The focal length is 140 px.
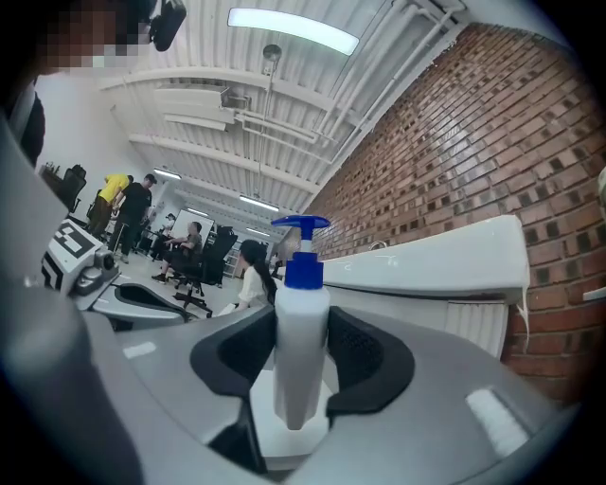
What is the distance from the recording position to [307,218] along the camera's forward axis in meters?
0.100

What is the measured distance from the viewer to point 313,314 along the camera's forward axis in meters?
0.095

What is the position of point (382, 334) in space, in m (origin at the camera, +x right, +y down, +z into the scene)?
(0.042, 0.051, 0.062)

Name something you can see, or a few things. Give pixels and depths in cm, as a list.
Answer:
- bottle (301, 332): 9.4 cm

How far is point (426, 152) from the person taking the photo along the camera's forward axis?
558 mm

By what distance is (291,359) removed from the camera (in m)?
0.093

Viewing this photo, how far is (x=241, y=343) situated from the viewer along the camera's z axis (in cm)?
6.7

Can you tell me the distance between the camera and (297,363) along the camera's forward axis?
92 mm

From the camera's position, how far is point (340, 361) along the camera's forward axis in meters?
0.085

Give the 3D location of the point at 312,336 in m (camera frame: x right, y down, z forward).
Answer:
(0.007, 0.072, 0.094)

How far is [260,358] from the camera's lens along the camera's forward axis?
83 mm
